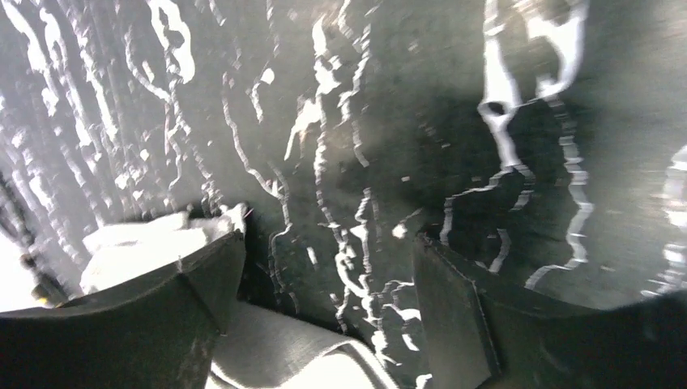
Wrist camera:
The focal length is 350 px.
How much distance lies between the surface at (275, 137) and the surface at (642, 106), point to point?

Straight line: 0.138 meters.

I'd like the distance from the camera to the surface at (270, 59).

Looks like 0.152 meters.

The surface at (642, 106): more than 0.14 meters from the lens or not? Yes or no?

no

how far away is the surface at (662, 53) from the camera in this shot

Around 0.089 meters.

Could you estimate how far the surface at (476, 369) is from the camera?

Roughly 0.079 meters from the viewpoint.

